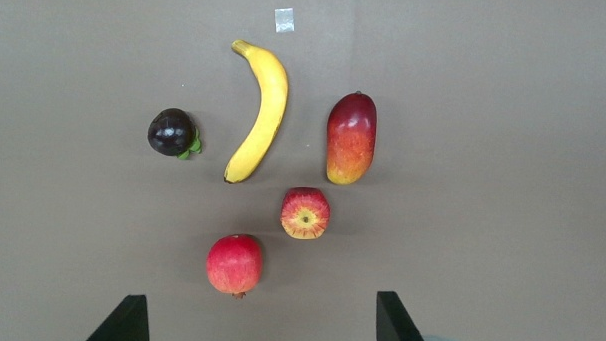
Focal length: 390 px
If this image is rotated 90 degrees clockwise, would the fruit at pixel x=351, y=130 end up above or below the gripper? below
Which direction in the camera image, left or right, would you advise sending the gripper so it ends up farther from the fruit at pixel x=351, y=130? left
